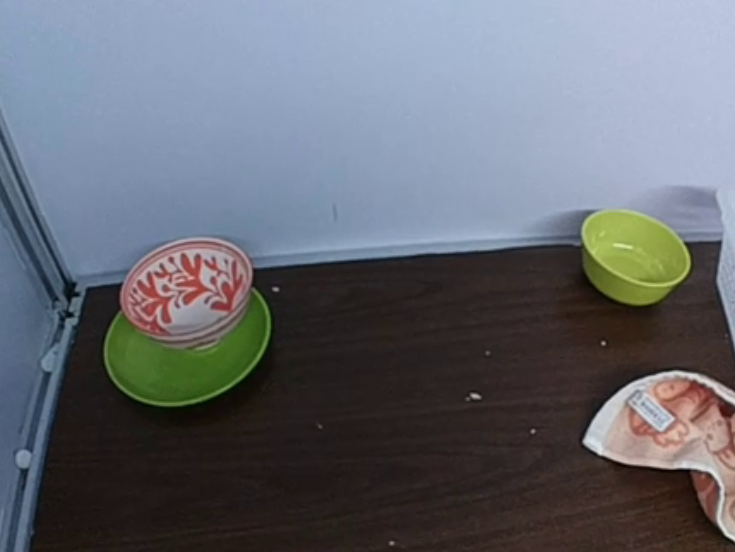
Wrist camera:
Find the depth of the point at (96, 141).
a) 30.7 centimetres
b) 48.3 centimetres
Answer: b
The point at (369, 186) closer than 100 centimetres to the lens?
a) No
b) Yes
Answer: b
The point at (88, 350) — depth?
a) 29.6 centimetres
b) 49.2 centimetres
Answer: b
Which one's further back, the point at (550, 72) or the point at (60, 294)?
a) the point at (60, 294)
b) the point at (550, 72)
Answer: a
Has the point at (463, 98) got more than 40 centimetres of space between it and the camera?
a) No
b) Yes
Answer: b
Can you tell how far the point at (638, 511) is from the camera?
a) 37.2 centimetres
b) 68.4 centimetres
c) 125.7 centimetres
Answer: a
